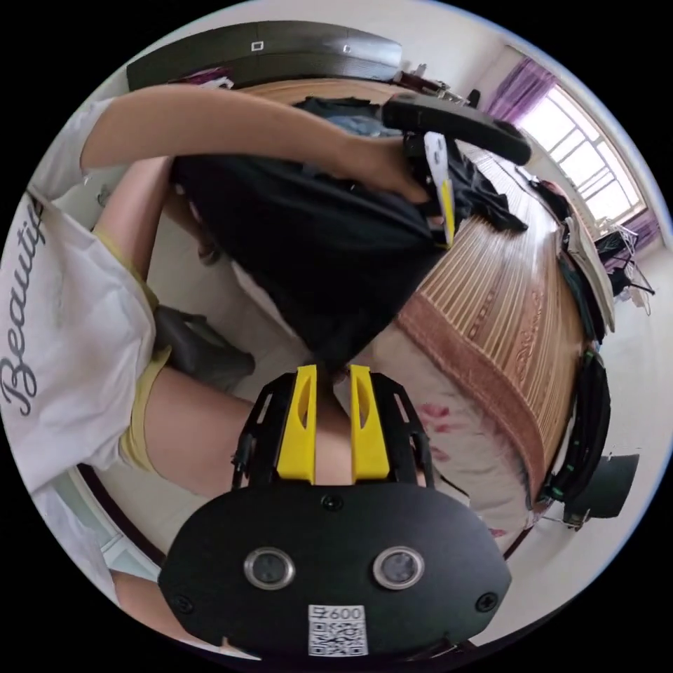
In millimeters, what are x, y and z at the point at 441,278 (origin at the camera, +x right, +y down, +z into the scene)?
(146, -91, 238)

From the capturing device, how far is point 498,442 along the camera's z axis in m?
0.199

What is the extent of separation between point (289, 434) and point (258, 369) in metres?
0.704

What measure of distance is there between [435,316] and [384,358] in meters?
0.082

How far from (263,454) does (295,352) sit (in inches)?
27.53

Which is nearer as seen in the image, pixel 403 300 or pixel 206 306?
pixel 403 300

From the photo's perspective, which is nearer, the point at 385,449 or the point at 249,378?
the point at 385,449

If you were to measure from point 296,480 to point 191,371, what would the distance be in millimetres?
445

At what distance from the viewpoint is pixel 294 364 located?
2.432 ft

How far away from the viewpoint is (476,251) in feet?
0.890

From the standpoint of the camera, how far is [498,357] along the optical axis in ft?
0.686

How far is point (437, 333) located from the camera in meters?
0.216

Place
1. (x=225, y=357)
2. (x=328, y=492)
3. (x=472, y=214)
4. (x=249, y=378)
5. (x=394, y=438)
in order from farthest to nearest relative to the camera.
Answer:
(x=249, y=378), (x=225, y=357), (x=472, y=214), (x=394, y=438), (x=328, y=492)

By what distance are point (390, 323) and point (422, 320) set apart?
39mm

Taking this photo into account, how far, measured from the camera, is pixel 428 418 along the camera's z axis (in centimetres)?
24.6

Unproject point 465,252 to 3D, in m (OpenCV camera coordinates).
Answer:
(0.218, -0.154, 0.264)

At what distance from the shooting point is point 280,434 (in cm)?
7.1

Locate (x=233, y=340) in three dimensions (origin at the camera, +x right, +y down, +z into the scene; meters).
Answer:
(-0.401, -0.019, 0.715)

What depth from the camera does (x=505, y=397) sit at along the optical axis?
0.192 metres

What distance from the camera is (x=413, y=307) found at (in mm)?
219

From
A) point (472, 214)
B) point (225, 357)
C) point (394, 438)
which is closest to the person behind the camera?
point (394, 438)

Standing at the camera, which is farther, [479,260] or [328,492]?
[479,260]

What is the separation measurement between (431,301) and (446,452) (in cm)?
23.9
